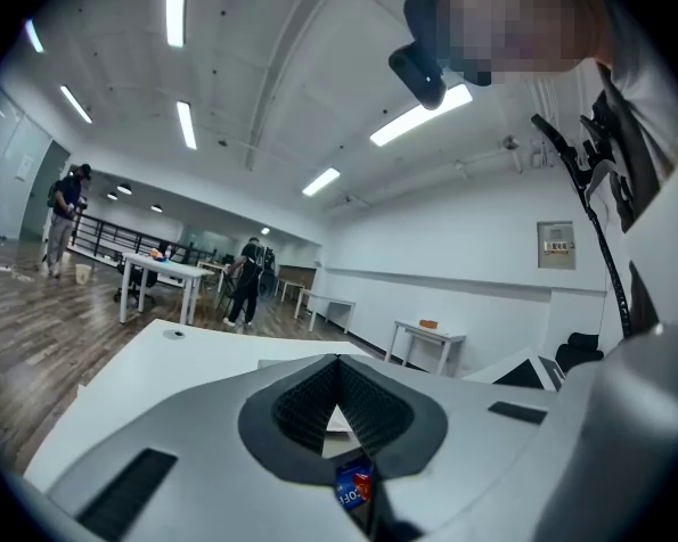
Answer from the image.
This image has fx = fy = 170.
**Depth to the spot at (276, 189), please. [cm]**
416 centimetres or so.

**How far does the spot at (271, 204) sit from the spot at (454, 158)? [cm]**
The distance is about 403 centimetres.

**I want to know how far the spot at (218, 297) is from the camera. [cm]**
Roughly 342 centimetres from the viewpoint.

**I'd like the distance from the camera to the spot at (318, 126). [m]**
Close to 2.33 metres.

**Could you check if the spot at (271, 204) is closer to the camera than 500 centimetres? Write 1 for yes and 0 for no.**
1

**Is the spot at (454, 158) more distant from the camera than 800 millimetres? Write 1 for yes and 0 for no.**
1

